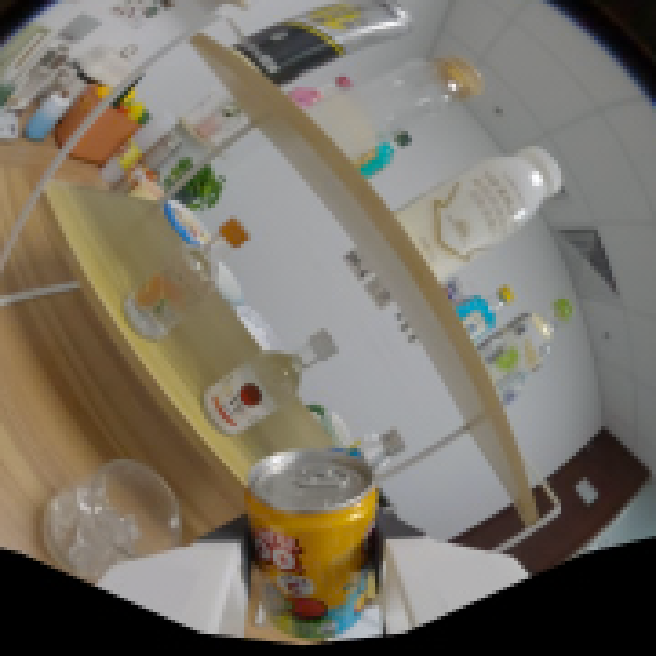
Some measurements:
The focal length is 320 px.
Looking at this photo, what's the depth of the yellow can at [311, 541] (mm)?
79 millimetres.
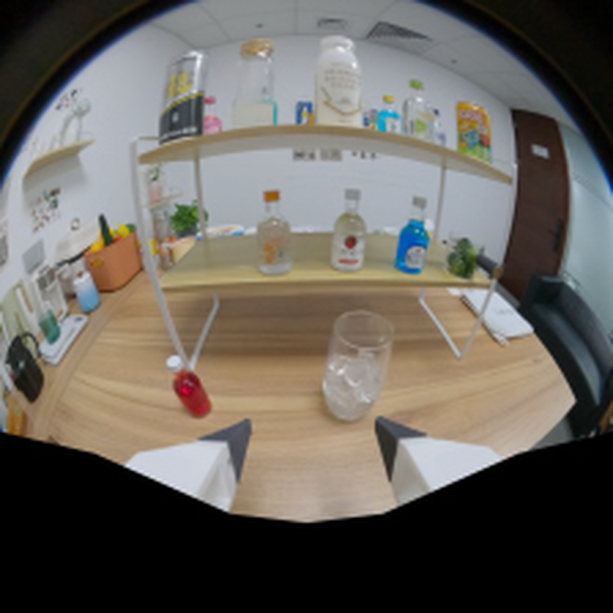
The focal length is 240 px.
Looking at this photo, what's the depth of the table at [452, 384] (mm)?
324 millimetres.
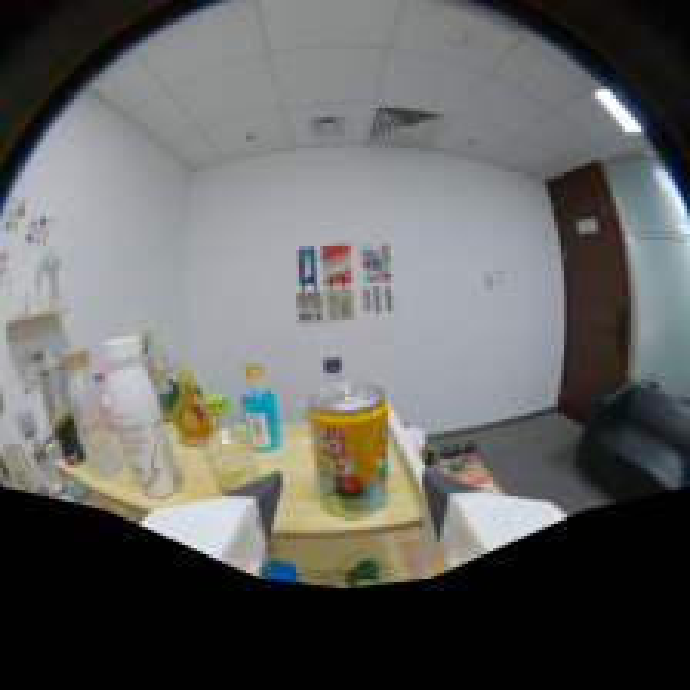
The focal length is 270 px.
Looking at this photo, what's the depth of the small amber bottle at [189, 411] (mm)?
278 millimetres.
